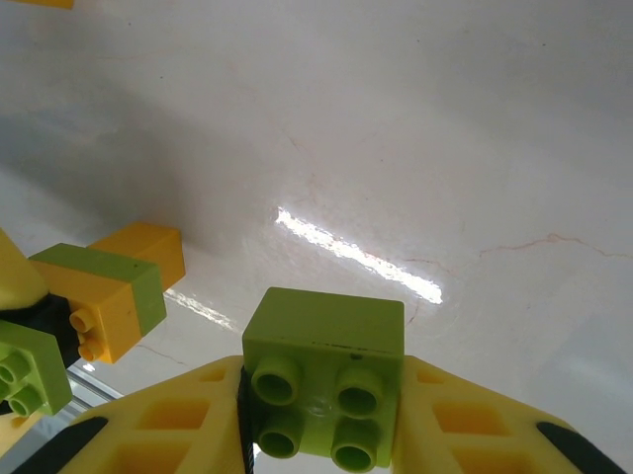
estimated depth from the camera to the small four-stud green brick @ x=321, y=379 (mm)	76
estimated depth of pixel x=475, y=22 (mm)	141
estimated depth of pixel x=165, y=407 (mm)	71
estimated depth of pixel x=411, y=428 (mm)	63
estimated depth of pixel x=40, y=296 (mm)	155
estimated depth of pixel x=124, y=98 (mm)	203
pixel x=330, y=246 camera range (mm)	198
